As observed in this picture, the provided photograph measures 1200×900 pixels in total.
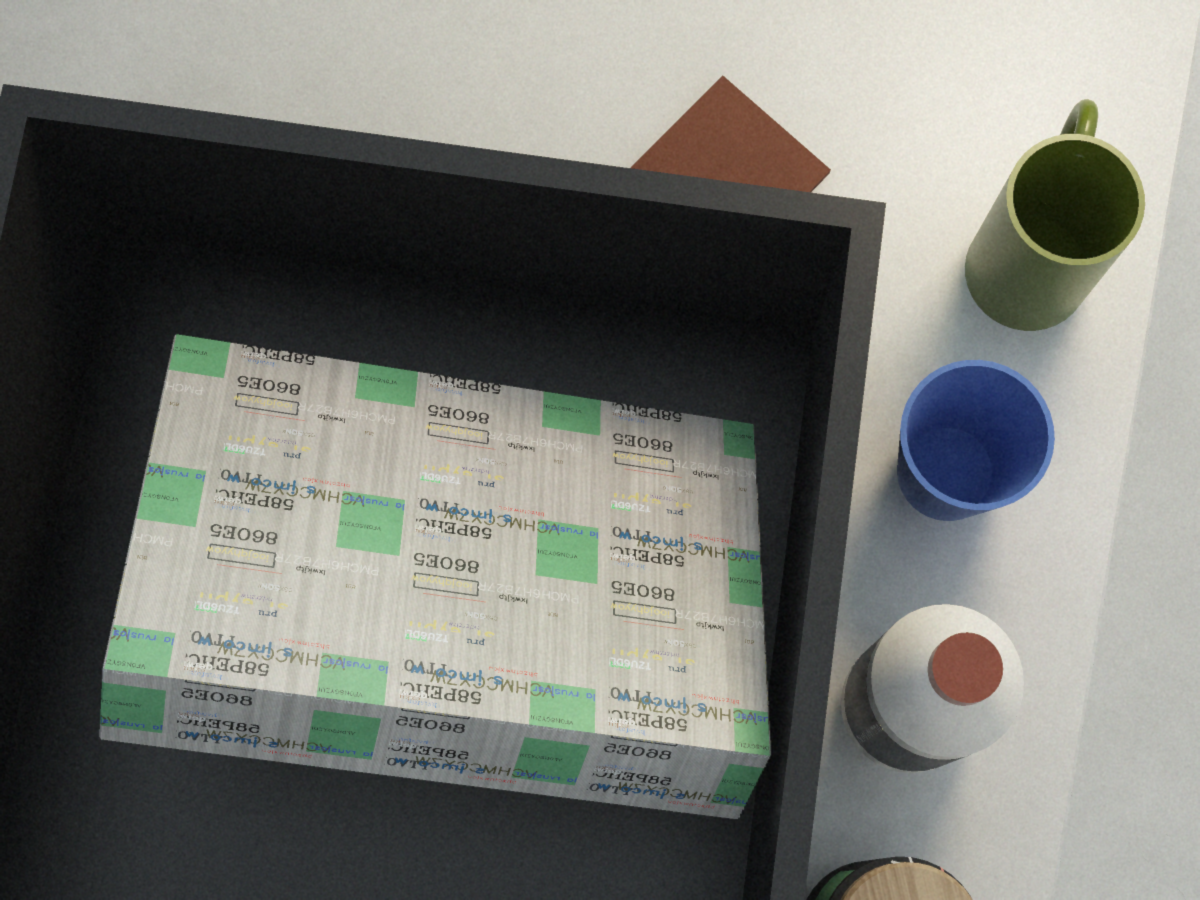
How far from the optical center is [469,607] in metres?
0.89

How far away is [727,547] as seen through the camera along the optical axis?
941 mm

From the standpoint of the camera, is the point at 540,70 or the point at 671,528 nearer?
the point at 671,528

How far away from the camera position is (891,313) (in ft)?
3.48

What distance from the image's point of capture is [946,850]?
3.280 feet

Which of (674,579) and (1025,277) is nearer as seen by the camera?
(674,579)

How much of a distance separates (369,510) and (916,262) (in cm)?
33.8

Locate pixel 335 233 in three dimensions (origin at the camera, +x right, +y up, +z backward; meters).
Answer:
(-0.132, 0.108, -1.007)

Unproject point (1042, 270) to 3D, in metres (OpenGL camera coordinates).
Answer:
(0.212, 0.086, -0.965)

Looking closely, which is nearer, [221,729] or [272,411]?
[221,729]

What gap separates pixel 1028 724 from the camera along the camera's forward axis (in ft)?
3.33

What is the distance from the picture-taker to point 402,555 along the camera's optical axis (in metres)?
0.90

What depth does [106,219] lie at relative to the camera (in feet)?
3.41

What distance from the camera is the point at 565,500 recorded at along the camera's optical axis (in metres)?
0.94

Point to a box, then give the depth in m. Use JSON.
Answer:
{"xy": [443, 584], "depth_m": 0.892}

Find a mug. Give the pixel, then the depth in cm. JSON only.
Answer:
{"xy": [1064, 218], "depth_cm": 105.6}

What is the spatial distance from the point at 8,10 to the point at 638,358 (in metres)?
0.40

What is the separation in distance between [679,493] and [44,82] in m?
0.42

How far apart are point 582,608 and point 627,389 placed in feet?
0.60
